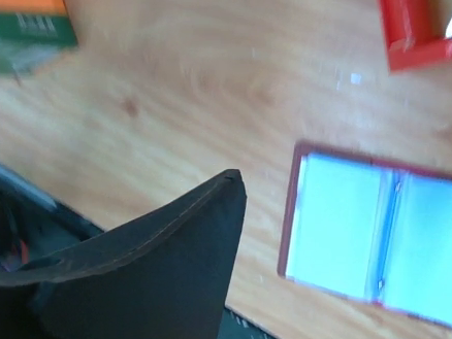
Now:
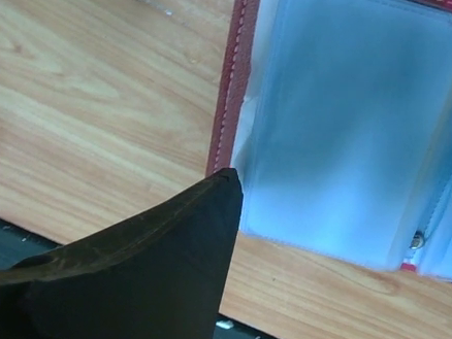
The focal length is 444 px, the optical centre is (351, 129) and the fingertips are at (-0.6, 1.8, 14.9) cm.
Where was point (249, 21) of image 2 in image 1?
[296, 176]
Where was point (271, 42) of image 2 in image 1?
[304, 183]
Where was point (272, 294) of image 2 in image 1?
[315, 328]
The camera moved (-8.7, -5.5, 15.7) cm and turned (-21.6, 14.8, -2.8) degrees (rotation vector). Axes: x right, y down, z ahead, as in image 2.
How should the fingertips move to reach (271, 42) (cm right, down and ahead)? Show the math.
Match in image 1: (304, 183)
Lens distortion: small
Corrected for the turn = (304, 183) rotated by (21.6, -14.8, 2.8) degrees = (179, 4)
Shift in x = 179 - 271 = -92 px
Pixels from centre = 179 - 351 = -172 px
Depth = (focal length * move right - pixels from centre * move ahead) / shift = (444 * (-8.7) - (-172) * 15.7) / (-92) = (-3862.8 - (-2700.4)) / (-92) = -1162.4 / (-92) = 12.6 cm
Right of the camera = (x - centre x) * depth / focal length = (271 - 351) * 12.6 / 444 = -2.3 cm
Down from the camera = (y - centre y) * depth / focal length = (42 - 129) * 12.6 / 444 = -2.5 cm
Offset = (right, down, depth) - fingertips = (-2.3, -2.5, 12.6) - (-0.6, 1.8, 14.9) = (-1.7, -4.3, -2.3) cm
Would the fingertips close on that exact spot? no
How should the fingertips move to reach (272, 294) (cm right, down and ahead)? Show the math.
Match in image 1: (315, 328)
Lens distortion: small
Corrected for the turn = (315, 328) rotated by (21.6, -14.8, 2.8) degrees = (196, 149)
Shift in y = 149 - 294 = -145 px
Pixels from centre = 149 - 129 = 20 px
Depth = (focal length * move down - pixels from centre * move ahead) / shift = (444 * (-5.5) - 20 * 15.7) / (-145) = (-2442 - 314) / (-145) = -2756 / (-145) = 19.0 cm
Right of the camera = (x - centre x) * depth / focal length = (272 - 351) * 19.0 / 444 = -3.4 cm
Down from the camera = (y - centre y) * depth / focal length = (294 - 129) * 19.0 / 444 = 7.1 cm
Offset = (right, down, depth) - fingertips = (-3.4, 7.1, 19.0) - (-0.6, 1.8, 14.9) = (-2.8, 5.3, 4.1) cm
Would the fingertips close on that exact spot? no
